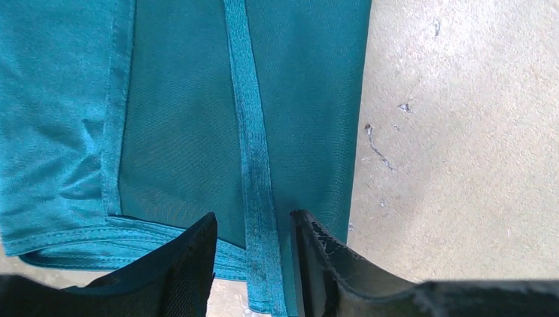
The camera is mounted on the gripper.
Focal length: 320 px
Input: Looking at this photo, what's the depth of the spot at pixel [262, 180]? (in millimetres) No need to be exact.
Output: around 163 millimetres
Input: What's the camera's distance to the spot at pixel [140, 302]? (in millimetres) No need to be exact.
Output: around 63 millimetres
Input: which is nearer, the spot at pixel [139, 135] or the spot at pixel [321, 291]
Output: the spot at pixel [321, 291]
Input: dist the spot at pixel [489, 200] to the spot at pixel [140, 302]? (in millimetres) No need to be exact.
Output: around 183 millimetres
